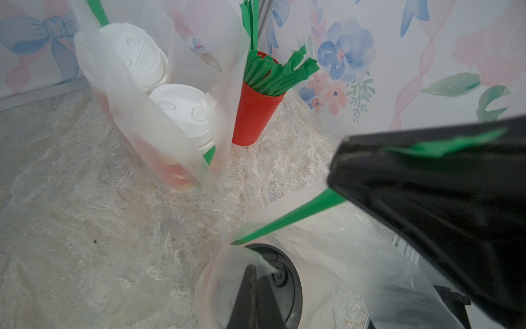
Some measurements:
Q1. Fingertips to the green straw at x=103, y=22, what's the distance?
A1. about 300 millimeters

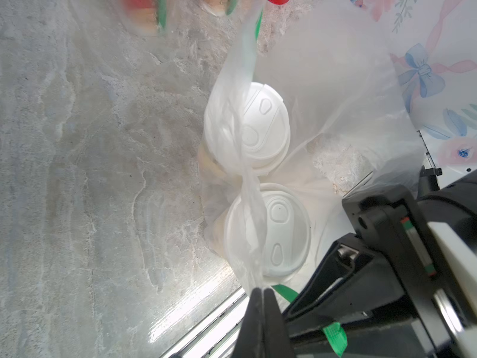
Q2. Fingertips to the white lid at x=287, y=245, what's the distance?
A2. about 87 millimeters

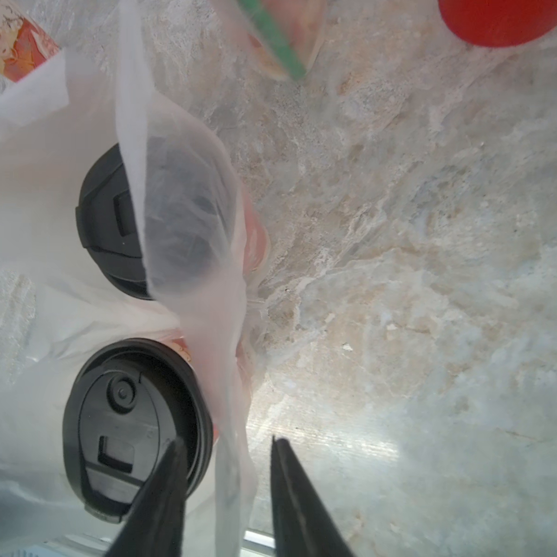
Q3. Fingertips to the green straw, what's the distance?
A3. about 269 millimeters

